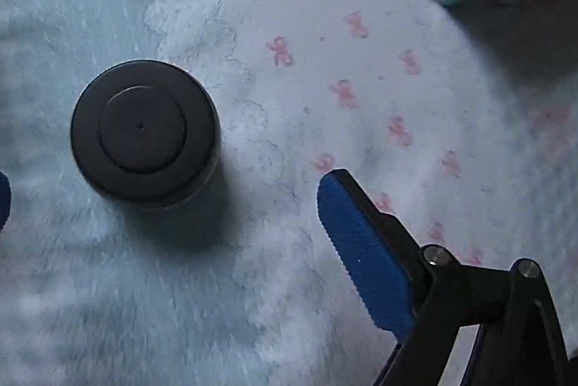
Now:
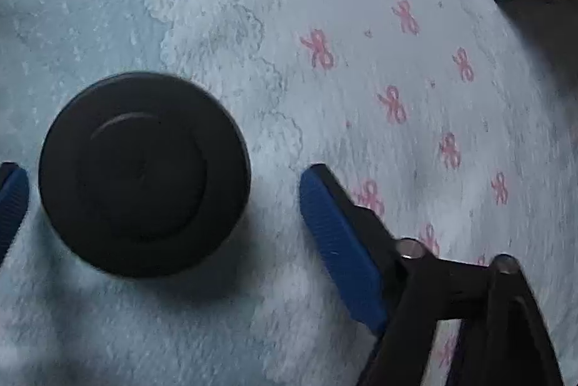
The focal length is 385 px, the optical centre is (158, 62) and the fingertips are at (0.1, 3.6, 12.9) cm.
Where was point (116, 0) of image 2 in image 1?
[123, 18]
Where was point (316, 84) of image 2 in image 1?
[279, 78]
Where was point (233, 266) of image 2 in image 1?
[217, 219]
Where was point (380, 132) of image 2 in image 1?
[334, 116]
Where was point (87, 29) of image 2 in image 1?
[101, 40]
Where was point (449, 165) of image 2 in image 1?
[400, 144]
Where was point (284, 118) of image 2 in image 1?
[253, 104]
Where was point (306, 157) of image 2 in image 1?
[272, 133]
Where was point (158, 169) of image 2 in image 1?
[156, 125]
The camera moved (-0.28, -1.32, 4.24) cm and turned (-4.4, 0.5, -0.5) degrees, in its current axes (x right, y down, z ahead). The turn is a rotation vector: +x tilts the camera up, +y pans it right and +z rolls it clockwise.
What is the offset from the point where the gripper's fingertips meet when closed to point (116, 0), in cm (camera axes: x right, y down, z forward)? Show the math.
In image 1: (123, 18)
Lens distortion: small
Without the rotation = (123, 18) rotated by (4.4, -0.5, 0.5) degrees = (120, -13)
Shift in y = -13 - 0 = -13 px
Pixels from centre = -13 - 62 = -75 px
Depth = (focal length · move down - pixels from centre · move ahead) / shift = (385 · (-1.32) - (-75) · 4.24) / (-13) = (-508.2 - (-318)) / (-13) = -190.2 / (-13) = 14.6 cm
Right of the camera = (x - centre x) · depth / focal length = (116 - 158) · 14.6 / 385 = -1.6 cm
Down from the camera = (y - centre y) · depth / focal length = (0 - 62) · 14.6 / 385 = -2.4 cm
From the fingertips = (right, down, depth) - fingertips = (-1.6, -2.4, 14.6) - (0.1, 3.6, 12.9) = (-1.7, -6.0, 1.7) cm
If I closed now, would that point be between the fingertips? no
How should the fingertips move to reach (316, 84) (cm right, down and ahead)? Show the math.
In image 1: (279, 78)
Lens distortion: too large to triangulate
Estimated depth ≈ 13.1 cm
Right of the camera ≈ 5.7 cm
Down from the camera ≈ 0.8 cm
From the fingertips = (right, down, depth) - fingertips = (5.7, 0.8, 13.1) - (0.1, 3.6, 12.9) = (5.6, -2.8, 0.2) cm
If I closed now, would that point be between the fingertips? no
